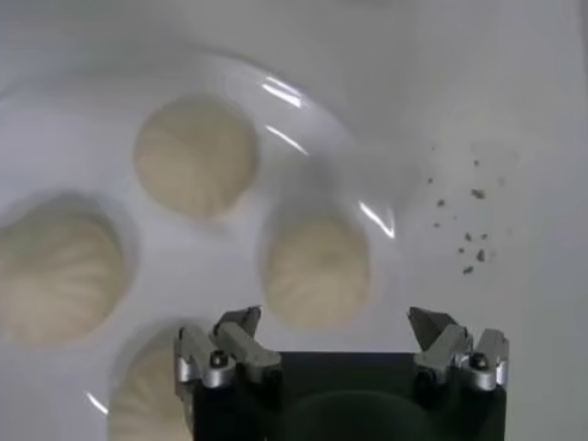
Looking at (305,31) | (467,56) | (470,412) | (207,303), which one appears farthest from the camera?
(467,56)

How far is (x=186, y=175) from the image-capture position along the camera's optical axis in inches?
11.60

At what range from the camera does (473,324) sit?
0.34 metres

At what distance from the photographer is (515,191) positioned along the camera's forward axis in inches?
14.23

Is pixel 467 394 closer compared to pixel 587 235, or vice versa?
pixel 467 394

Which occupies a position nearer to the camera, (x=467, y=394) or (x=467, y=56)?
(x=467, y=394)

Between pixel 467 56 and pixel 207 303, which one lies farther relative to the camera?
pixel 467 56

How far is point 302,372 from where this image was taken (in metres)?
0.15

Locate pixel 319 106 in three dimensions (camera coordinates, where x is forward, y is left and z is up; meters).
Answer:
(0.302, -0.020, 0.088)

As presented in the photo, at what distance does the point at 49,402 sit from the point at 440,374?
248mm

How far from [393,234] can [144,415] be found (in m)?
0.22

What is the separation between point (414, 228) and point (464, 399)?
21.1 cm

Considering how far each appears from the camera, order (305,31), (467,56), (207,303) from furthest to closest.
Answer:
(467,56)
(305,31)
(207,303)

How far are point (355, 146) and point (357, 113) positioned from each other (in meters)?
0.05

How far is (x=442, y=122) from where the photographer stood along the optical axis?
1.159ft

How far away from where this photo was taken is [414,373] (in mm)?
150

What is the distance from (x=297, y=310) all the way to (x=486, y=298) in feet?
0.57

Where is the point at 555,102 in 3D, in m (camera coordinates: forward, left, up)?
(0.382, -0.266, 0.120)

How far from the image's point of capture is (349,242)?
12.31 inches

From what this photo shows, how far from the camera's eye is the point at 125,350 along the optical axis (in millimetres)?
275

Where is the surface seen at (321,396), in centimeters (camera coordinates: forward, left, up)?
(13.8, -1.0, -6.2)

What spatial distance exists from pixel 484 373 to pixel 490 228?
9.53 inches

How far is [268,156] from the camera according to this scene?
0.31 metres
